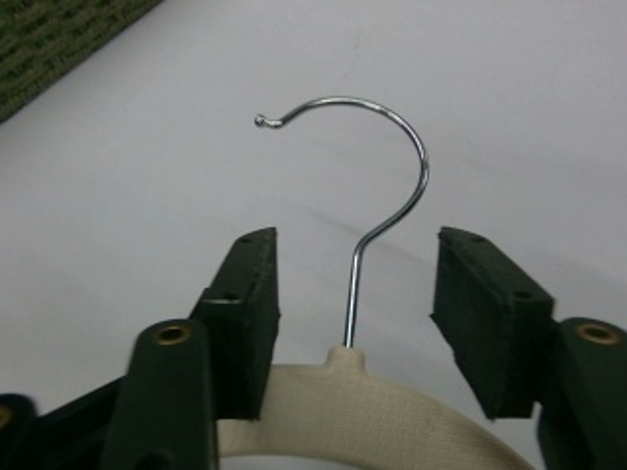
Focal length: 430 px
I'd like to know which is nearer the camera: the surface at (588,263) or the surface at (473,175). Tell me briefly.

That would be the surface at (588,263).

Would the surface at (208,230) be farther from the viewpoint than the surface at (263,439)? Return a boolean.

True

What is the distance between the camera and the surface at (314,300)? A rough figure will do. Tell me briefly.

17 cm.

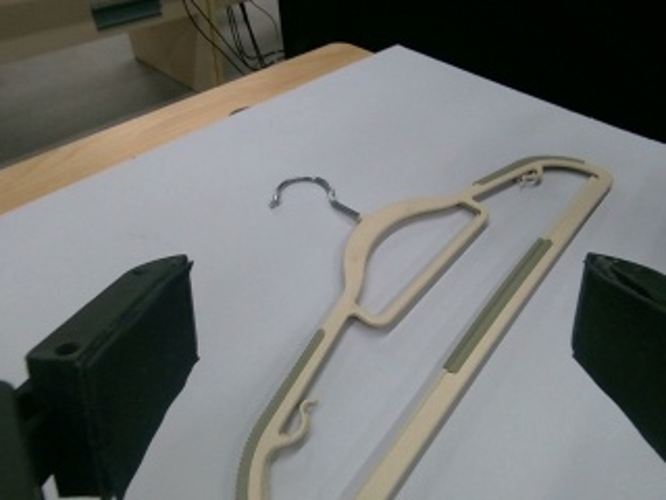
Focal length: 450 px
I'd like to know which is nearer the camera: the surface at (629,432) or the surface at (123,165). Tell me briefly.

That would be the surface at (629,432).

Would the surface at (498,138) be farther from the viewpoint than the surface at (594,405)? Return a boolean.

True

What is the distance between the camera and the surface at (338,228)? A rough figure will do. Tell me briefly.

35 cm.

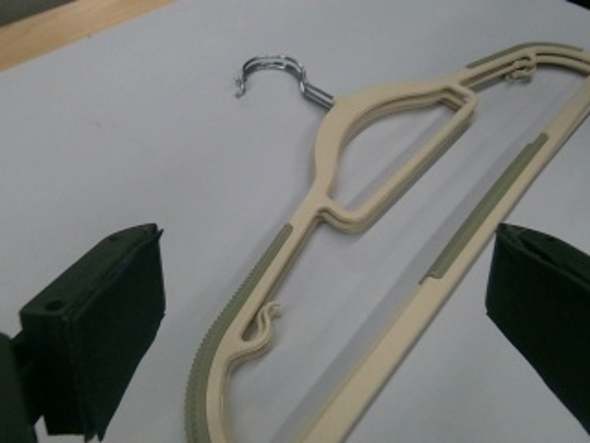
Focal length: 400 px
I'd like to know which is nearer the camera: the surface at (106,355) or the surface at (187,91). Tell me briefly.

That would be the surface at (106,355).

Would the surface at (327,381) be farther from the viewpoint than the surface at (395,106)? Return a boolean.

False

What is the distance between the camera and the surface at (279,82)? A rough figure will do. Tell me briefly.

31 cm.

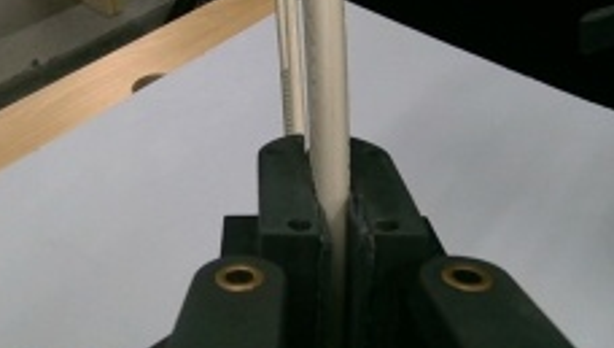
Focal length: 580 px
I'd like to know which is nearer the camera: the surface at (480,222) or the surface at (324,192). Tell me briefly.

That would be the surface at (324,192).

Would the surface at (432,198) be farther from the viewpoint than the surface at (127,68)? Return a boolean.

False

What is the distance between the camera and the surface at (580,214)? A rough figure will do. Tell me briefly.

48 cm.

